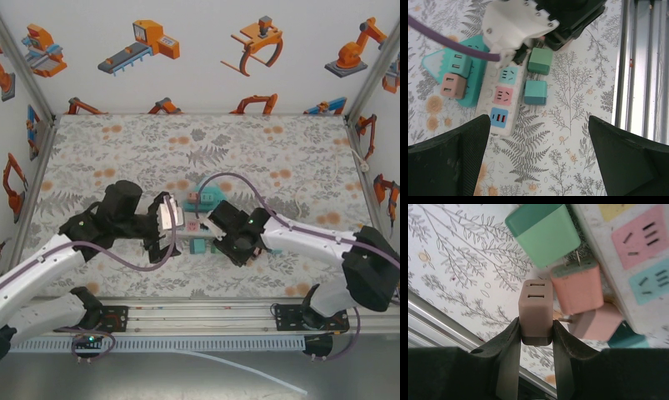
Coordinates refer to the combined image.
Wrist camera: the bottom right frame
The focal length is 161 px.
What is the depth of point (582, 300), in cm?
14.6
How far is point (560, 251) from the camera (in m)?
0.12
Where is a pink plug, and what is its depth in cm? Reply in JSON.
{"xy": [577, 289], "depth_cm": 13.9}
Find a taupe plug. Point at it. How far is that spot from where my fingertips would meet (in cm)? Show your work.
Where the fingertips would meet: pixel (537, 322), depth ~ 14.9 cm
Taupe plug: pixel (535, 306), depth ~ 11.9 cm
Ahead = object depth - fingertip depth = 11.9 - 14.9 = -3.0 cm
Right of the fingertips ~ -0.1 cm
Down from the fingertips ~ -1.5 cm
Total distance = sqrt(ahead**2 + right**2 + down**2) = sqrt((-3.0)**2 + (-0.1)**2 + (-1.5)**2) = 3.4 cm
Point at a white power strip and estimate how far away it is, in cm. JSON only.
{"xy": [636, 257], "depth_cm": 12.0}
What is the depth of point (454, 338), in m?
0.21
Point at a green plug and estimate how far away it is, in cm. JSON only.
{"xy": [544, 233], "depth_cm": 11.3}
